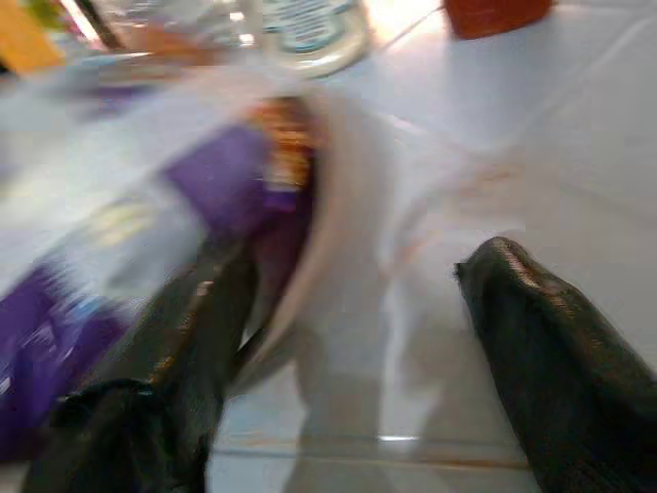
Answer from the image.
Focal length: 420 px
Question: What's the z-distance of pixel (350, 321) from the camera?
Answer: About 0.110 meters from the camera.

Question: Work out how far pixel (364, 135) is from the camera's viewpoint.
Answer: It's roughly 0.177 meters from the lens.

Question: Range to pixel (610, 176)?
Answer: I'd estimate 0.119 meters.

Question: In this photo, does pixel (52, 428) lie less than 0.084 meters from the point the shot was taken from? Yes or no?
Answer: yes

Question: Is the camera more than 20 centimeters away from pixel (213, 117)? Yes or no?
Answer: no

